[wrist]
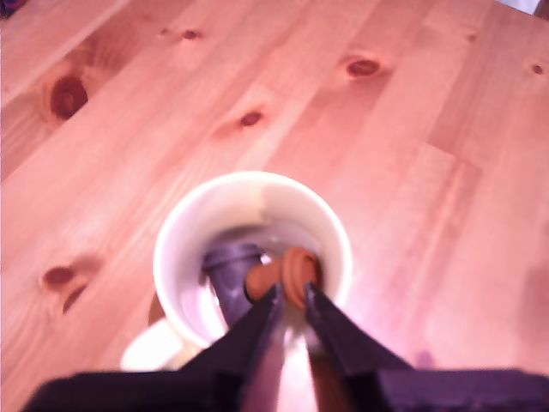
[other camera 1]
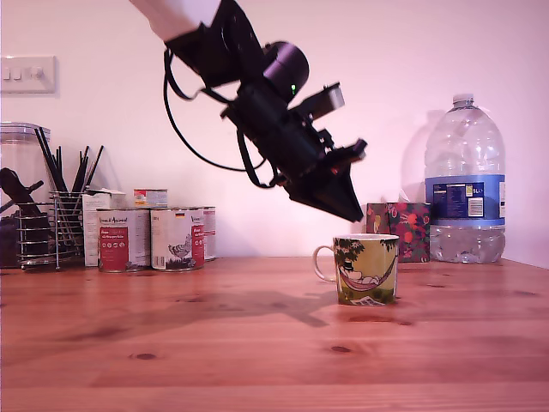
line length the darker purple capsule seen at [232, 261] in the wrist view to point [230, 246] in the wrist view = 0.9 cm
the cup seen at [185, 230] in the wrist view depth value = 17.6 cm
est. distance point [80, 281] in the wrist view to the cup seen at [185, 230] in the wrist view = 9.7 cm
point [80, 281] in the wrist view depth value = 23.0 cm
